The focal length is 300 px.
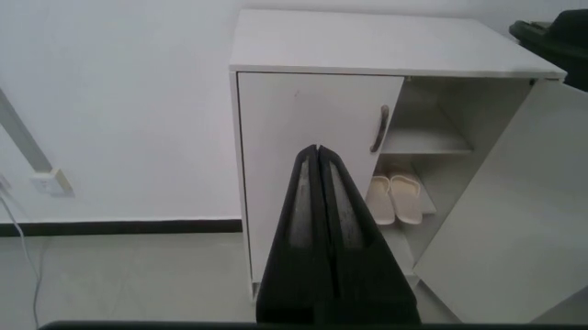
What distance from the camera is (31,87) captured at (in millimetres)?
657

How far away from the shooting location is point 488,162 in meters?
0.566

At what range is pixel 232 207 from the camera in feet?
3.222

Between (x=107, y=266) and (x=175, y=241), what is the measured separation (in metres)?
0.214

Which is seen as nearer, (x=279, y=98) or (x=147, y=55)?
(x=279, y=98)

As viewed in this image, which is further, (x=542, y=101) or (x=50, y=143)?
(x=50, y=143)

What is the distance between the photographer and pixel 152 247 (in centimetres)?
99.9

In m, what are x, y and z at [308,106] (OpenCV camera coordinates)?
(0.020, -0.088, 0.425)

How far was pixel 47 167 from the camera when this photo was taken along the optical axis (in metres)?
0.804

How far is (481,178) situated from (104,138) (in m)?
0.872

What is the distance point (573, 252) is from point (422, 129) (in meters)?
0.331

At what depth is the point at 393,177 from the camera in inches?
30.66

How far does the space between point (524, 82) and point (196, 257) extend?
95.7 cm

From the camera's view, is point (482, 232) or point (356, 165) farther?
point (482, 232)

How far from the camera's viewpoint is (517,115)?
49.8cm

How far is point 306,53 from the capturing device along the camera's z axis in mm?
412

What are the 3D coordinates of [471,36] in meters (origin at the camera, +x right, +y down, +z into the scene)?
(0.313, -0.234, 0.526)
